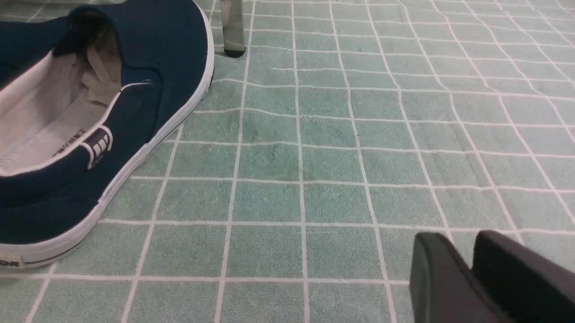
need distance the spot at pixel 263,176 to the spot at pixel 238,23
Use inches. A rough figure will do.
It's about 8 inches.
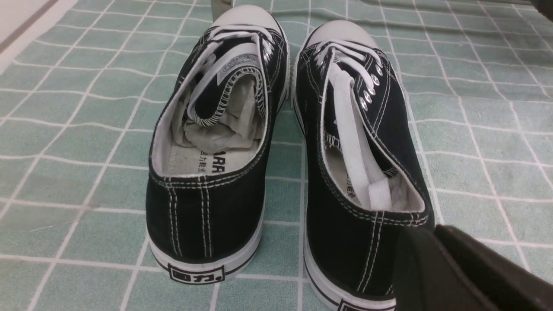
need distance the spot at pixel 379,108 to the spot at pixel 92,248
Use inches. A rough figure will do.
It's about 8 inches.
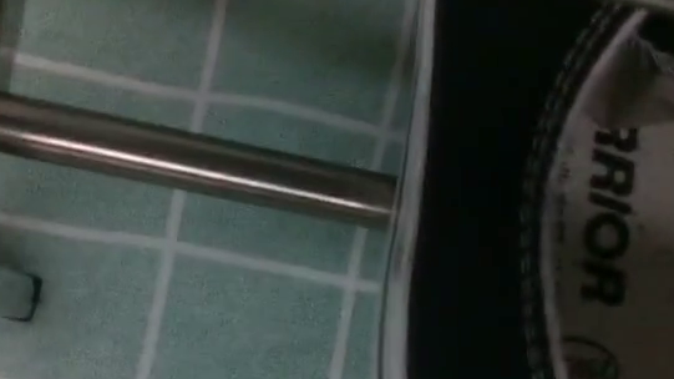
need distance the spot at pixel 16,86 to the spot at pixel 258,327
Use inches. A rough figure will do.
It's about 3 inches.
